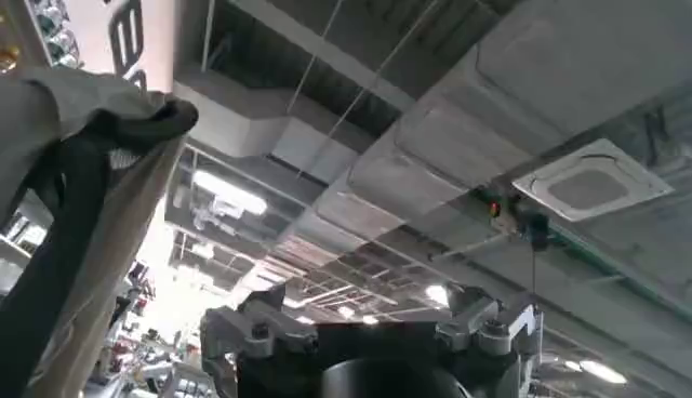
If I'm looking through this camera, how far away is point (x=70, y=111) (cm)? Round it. 39 cm, roughly.
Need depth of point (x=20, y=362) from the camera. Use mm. 304 mm, roughly.
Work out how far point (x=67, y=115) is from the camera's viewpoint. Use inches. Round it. 15 in.
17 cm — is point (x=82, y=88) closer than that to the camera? no
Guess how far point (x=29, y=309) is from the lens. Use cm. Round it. Somewhere near 31 cm.
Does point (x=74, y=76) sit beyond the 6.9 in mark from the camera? yes
